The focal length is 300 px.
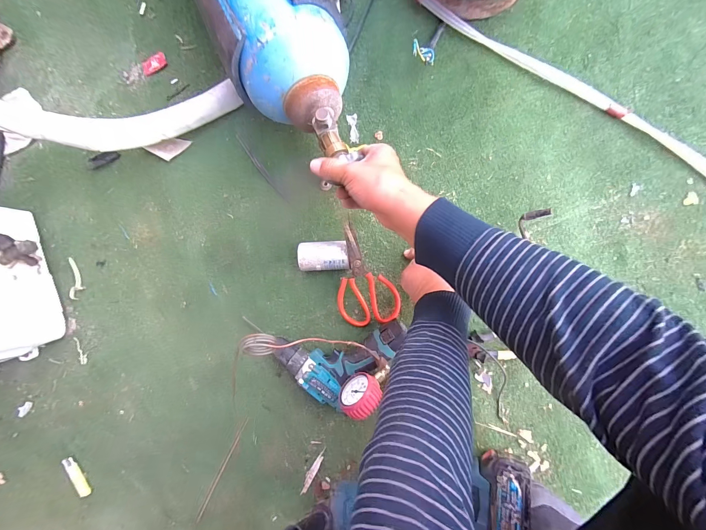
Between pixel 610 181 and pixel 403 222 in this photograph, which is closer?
pixel 403 222

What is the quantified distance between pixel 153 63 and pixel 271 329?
0.60m

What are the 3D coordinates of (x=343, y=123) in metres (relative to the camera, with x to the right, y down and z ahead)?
(-0.019, -0.263, 0.563)

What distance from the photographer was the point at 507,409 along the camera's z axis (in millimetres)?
507

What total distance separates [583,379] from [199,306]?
0.58 metres

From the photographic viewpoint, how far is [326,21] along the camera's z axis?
38.9 centimetres

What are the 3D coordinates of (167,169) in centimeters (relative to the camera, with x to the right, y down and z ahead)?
(-36.5, -18.7, 59.3)

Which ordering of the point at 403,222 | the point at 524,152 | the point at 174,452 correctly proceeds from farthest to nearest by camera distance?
the point at 174,452
the point at 524,152
the point at 403,222

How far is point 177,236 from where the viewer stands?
58.4cm

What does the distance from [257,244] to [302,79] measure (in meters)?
0.28

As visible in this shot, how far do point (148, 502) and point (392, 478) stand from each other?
66.8 centimetres

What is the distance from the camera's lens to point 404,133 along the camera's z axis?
0.53m

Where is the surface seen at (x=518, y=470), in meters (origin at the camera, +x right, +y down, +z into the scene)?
(0.234, 0.293, 0.431)

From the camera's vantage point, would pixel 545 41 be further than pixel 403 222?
Yes

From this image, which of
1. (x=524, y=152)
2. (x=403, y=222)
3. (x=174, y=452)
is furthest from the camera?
(x=174, y=452)

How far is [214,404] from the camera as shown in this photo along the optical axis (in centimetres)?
57.1

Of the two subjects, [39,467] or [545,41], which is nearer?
[545,41]

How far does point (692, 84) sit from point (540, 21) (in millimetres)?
276

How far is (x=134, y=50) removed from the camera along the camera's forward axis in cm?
64.1

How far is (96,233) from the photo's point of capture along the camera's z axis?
63.0cm

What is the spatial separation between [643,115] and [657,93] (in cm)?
4.3

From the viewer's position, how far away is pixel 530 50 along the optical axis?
0.53 m

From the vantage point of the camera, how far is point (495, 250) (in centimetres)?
26.2
